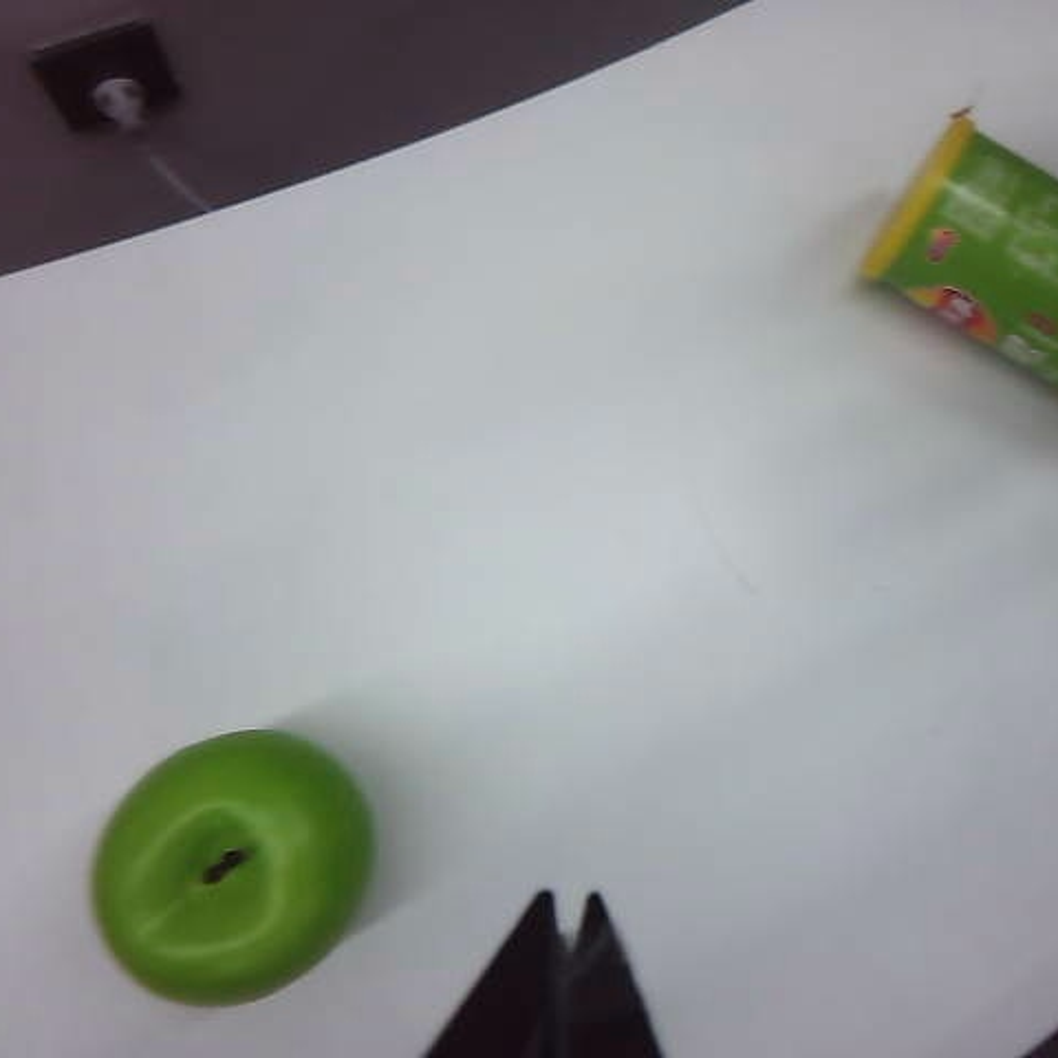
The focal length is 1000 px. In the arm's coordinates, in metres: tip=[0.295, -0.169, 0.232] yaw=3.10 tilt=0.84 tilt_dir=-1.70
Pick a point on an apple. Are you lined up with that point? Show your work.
Apple: at (234, 858)
Going straight down, the gripper lands at: (552, 886)
Error right in the picture ≈ -0.091 m
Error up in the picture ≈ 0.007 m
Picture right, in the arm's axes = (cos(yaw), sin(yaw)) = (cos(3.10), sin(3.10)) = (-0.999, 0.042)
Picture up, in the arm's axes = (-sin(yaw), cos(yaw)) = (-0.042, -0.999)
Move = error right * picture right + error up * picture up = -0.091 * (-0.999, 0.042) + 0.007 * (-0.042, -0.999) = (0.091, -0.011) m
New position = tip + move = (0.295, -0.169) + (0.091, -0.011) = (0.386, -0.180) m
Length of the move = sqrt(0.091^2 + (-0.011)^2) = 0.092 m
Lined up (within 0.02 m)? 0.092 >= 0.02, so no
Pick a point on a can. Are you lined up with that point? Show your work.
Can: at (992, 243)
Going straight down, the gripper lands at: (552, 886)
Error right in the picture ≈ 0.151 m
Error up in the picture ≈ 0.236 m
Picture right, in the arm's axes = (cos(yaw), sin(yaw)) = (cos(3.10), sin(3.10)) = (-0.999, 0.042)
Picture up, in the arm's axes = (-sin(yaw), cos(yaw)) = (-0.042, -0.999)
Move = error right * picture right + error up * picture up = 0.151 * (-0.999, 0.042) + 0.236 * (-0.042, -0.999) = (-0.161, -0.229) m
New position = tip + move = (0.295, -0.169) + (-0.161, -0.229) = (0.134, -0.398) m
Length of the move = sqrt((-0.161)^2 + (-0.229)^2) = 0.280 m
Lined up (within 0.02 m)? 0.280 >= 0.02, so no
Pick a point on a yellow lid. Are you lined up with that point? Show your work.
Yellow lid: at (940, 164)
Going straight down, the gripper lands at: (552, 886)
Error right in the picture ≈ 0.129 m
Error up in the picture ≈ 0.264 m
Picture right, in the arm's axes = (cos(yaw), sin(yaw)) = (cos(3.10), sin(3.10)) = (-0.999, 0.042)
Picture up, in the arm's axes = (-sin(yaw), cos(yaw)) = (-0.042, -0.999)
Move = error right * picture right + error up * picture up = 0.129 * (-0.999, 0.042) + 0.264 * (-0.042, -0.999) = (-0.140, -0.258) m
New position = tip + move = (0.295, -0.169) + (-0.140, -0.258) = (0.155, -0.427) m
Length of the move = sqrt((-0.140)^2 + (-0.258)^2) = 0.294 m
Lined up (within 0.02 m)? 0.294 >= 0.02, so no
